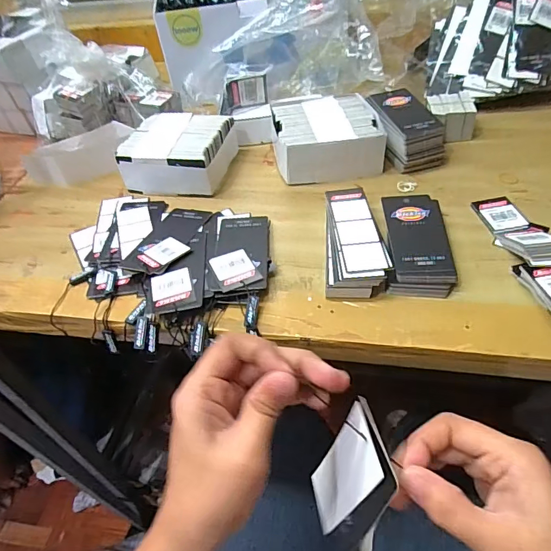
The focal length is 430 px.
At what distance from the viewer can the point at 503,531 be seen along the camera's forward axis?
189mm

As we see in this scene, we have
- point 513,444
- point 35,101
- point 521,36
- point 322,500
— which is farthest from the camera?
point 35,101

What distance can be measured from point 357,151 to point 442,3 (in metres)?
0.391

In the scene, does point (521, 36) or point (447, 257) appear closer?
point (447, 257)

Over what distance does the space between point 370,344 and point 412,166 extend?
0.800 ft

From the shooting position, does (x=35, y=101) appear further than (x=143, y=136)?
Yes

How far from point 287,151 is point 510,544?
39.4 centimetres

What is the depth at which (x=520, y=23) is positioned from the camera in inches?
21.40

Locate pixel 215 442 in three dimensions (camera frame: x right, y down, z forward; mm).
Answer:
(-29, 80, 203)

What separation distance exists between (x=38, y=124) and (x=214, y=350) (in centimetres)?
56.4

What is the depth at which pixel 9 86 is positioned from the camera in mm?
608

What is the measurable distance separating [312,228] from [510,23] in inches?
15.41

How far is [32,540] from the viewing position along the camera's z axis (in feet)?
3.642

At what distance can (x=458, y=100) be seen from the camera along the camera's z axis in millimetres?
527

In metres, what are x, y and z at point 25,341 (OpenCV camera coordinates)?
(-0.411, 0.109, 0.702)

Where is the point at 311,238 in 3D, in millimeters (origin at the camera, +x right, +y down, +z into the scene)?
(36, -37, 436)

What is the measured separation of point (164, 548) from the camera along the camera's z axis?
204mm

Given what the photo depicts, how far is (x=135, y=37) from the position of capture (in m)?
0.821

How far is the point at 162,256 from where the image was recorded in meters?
0.406

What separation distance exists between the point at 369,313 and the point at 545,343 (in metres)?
0.133

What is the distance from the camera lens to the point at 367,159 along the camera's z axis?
485 millimetres

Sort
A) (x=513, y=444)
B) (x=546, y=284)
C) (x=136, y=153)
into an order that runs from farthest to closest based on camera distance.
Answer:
(x=136, y=153)
(x=546, y=284)
(x=513, y=444)

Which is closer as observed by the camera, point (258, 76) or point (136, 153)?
point (136, 153)
